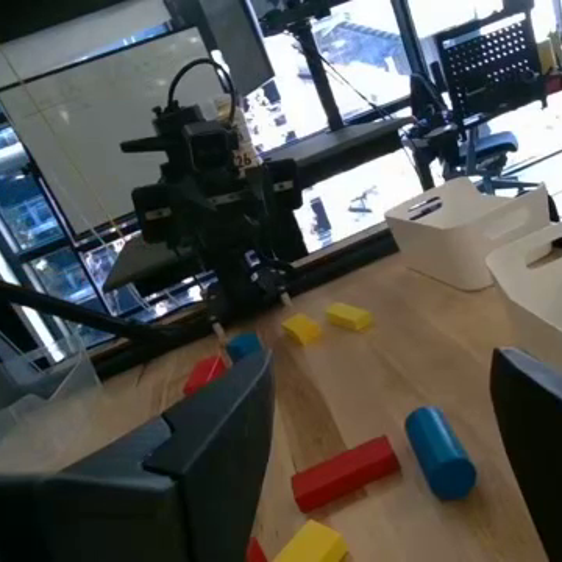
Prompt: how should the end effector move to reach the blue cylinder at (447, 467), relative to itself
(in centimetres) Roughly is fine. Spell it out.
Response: Five centimetres to the right / sixteen centimetres down / sixteen centimetres forward

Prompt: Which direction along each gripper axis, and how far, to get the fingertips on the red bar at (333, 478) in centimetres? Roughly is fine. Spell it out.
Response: Two centimetres to the left / twenty centimetres down / nineteen centimetres forward

